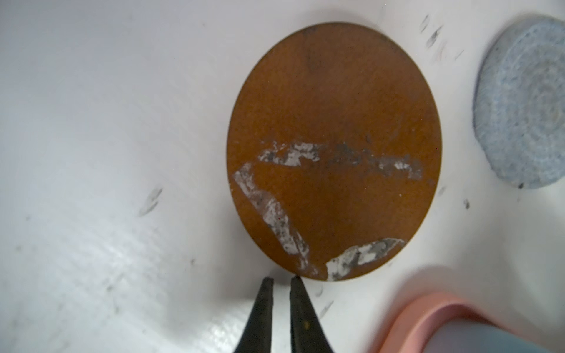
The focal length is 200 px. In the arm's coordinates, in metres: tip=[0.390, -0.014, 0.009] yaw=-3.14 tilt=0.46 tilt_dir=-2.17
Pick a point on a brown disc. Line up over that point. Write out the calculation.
Brown disc: pixel (334, 136)
Going straight down, the gripper lands at: (278, 284)
Offset right in the image ≈ 0.026 m
Offset up in the image ≈ 0.067 m
Image right, in the arm's axes = (cos(yaw), sin(yaw)) = (cos(-3.14), sin(-3.14)) = (-1.000, -0.002)
Image up, in the arm's axes = (-sin(yaw), cos(yaw)) = (0.002, -1.000)
Move = offset right × image right + offset up × image up = 0.026 × (-1.000, -0.002) + 0.067 × (0.002, -1.000) = (-0.026, -0.067) m
New position = tip + move = (0.390, -0.014) + (-0.026, -0.067) = (0.364, -0.081) m
Distance to move = √((-0.026)² + (-0.067)²) = 0.072 m
Lined up before moving (within 0.02 m)? 0.072 ≥ 0.02, so no
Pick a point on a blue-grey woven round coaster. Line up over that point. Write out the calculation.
Blue-grey woven round coaster: pixel (513, 86)
Going straight down, the gripper lands at: (278, 284)
Offset right in the image ≈ 0.143 m
Offset up in the image ≈ 0.097 m
Image right, in the arm's axes = (cos(yaw), sin(yaw)) = (cos(-3.14), sin(-3.14)) = (-1.000, -0.002)
Image up, in the arm's axes = (-sin(yaw), cos(yaw)) = (0.002, -1.000)
Move = offset right × image right + offset up × image up = 0.143 × (-1.000, -0.002) + 0.097 × (0.002, -1.000) = (-0.143, -0.097) m
New position = tip + move = (0.390, -0.014) + (-0.143, -0.097) = (0.247, -0.111) m
Distance to move = √((-0.143)² + (-0.097)²) = 0.173 m
Lined up before moving (within 0.02 m)? 0.173 ≥ 0.02, so no
